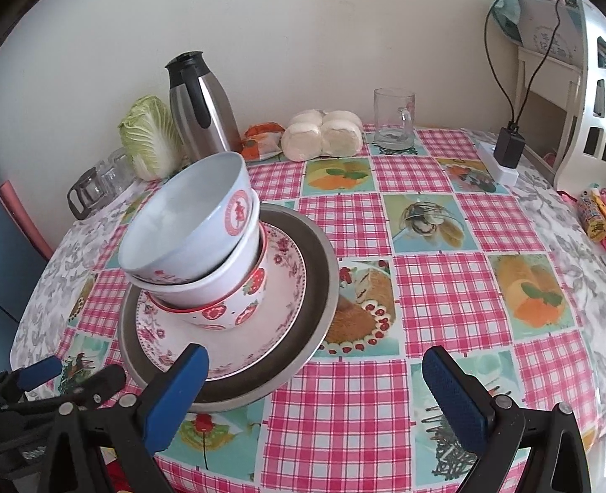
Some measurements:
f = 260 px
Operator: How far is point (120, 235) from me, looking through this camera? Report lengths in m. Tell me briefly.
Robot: 0.440 metres from the camera.
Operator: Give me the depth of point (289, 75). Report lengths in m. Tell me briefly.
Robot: Somewhere near 0.532 metres.
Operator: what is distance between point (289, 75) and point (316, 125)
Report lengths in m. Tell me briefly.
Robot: About 0.231 metres apart.
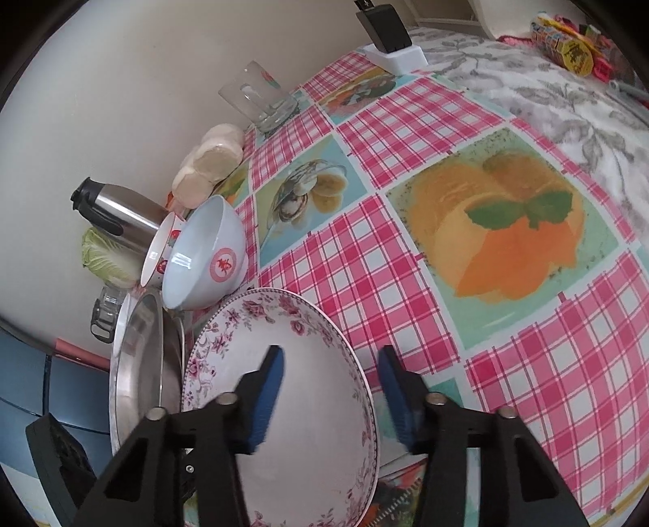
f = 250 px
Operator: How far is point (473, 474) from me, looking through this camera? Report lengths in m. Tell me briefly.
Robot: 0.077 metres from the camera.
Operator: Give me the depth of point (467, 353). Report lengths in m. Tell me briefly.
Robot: Somewhere near 0.103 metres.
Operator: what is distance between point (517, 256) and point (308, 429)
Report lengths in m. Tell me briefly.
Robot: About 0.150 metres apart.
